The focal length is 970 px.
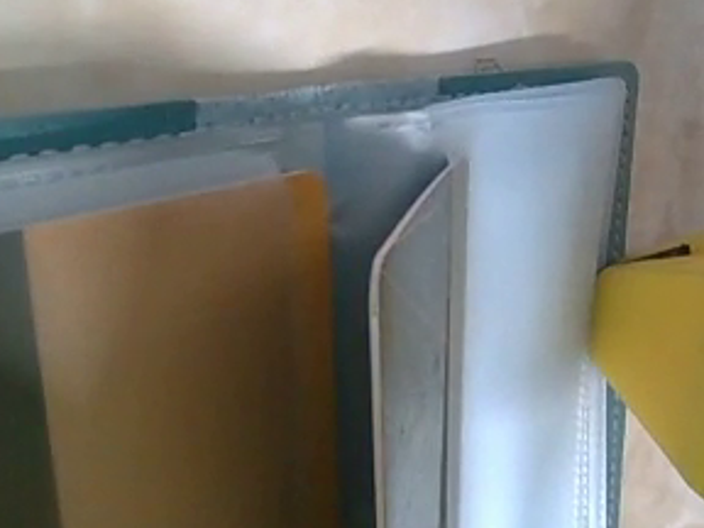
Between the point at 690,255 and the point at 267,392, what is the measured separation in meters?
0.087

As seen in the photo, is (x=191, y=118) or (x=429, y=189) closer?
(x=191, y=118)

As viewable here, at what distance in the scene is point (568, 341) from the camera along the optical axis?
0.155 meters

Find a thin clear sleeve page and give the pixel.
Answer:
(414,363)

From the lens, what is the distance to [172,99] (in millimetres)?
98

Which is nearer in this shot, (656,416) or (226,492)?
(226,492)

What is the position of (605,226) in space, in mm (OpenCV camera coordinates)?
(43, -6, 161)

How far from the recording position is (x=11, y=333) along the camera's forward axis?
7.9 centimetres

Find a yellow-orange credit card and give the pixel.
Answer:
(179, 438)

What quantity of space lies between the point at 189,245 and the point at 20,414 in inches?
0.91

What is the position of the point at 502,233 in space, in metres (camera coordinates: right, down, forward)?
(0.021, -0.004, 0.134)

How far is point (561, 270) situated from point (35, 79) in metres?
0.088

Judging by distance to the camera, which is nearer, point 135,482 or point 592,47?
point 135,482

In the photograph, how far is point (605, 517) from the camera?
0.180 m

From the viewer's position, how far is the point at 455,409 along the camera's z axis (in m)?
0.132

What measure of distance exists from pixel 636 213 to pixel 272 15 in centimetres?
10.5

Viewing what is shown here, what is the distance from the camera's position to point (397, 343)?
118mm

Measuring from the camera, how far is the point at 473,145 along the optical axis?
0.126m

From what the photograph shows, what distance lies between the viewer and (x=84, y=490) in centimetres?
8.8
